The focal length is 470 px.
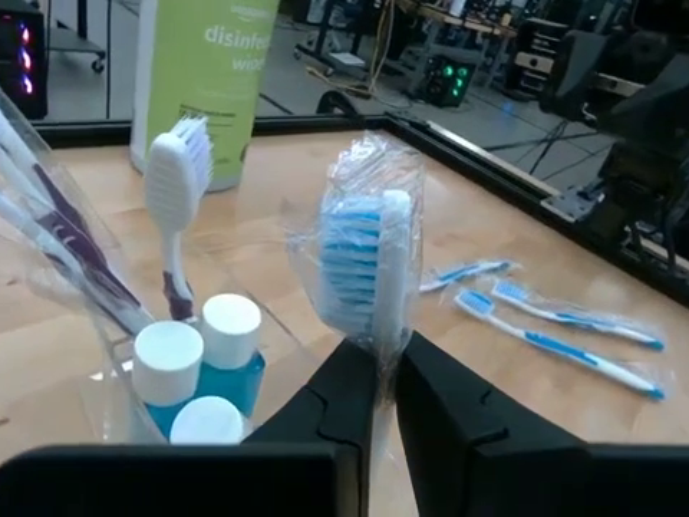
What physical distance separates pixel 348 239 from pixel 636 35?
0.339 meters

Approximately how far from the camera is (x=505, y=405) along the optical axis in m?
0.069

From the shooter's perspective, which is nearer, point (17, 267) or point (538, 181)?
point (17, 267)

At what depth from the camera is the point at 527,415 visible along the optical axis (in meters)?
0.066

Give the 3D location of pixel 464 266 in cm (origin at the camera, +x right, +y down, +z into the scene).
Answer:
(12.0, 0.8, 46.8)

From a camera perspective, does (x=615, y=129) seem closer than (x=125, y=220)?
Yes

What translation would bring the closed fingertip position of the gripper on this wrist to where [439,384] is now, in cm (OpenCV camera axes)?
(0.8, 0.0, -3.4)

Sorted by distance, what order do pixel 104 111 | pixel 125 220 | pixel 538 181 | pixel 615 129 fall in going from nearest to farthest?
pixel 615 129, pixel 125 220, pixel 538 181, pixel 104 111

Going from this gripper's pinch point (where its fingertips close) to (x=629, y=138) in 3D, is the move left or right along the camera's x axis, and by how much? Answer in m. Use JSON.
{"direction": "right", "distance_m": 0.172}

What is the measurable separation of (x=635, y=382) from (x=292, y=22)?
19.369ft

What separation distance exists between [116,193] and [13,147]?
0.262 meters

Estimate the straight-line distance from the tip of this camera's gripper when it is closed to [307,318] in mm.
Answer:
229

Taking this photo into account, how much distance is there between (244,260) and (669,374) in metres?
0.386

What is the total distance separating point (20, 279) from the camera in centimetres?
28.3

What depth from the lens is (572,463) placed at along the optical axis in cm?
3.9

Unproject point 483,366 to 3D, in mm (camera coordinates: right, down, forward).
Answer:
(103, 81, 348)

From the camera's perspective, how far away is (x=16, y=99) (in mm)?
2093

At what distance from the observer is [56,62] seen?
111.18 inches

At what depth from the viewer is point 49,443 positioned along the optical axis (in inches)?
8.24

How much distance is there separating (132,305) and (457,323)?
0.266 meters

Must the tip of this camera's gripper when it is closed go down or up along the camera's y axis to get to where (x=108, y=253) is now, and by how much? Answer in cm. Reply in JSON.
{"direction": "up", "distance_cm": 2.2}

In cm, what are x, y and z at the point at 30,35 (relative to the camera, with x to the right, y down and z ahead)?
(-137.9, -98.1, 200.5)

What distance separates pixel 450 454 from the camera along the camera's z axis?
0.067 meters

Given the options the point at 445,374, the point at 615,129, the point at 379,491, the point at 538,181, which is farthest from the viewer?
the point at 538,181

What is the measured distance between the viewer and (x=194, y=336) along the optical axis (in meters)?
0.160

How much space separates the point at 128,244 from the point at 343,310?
11.46 inches

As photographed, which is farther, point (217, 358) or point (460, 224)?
point (460, 224)
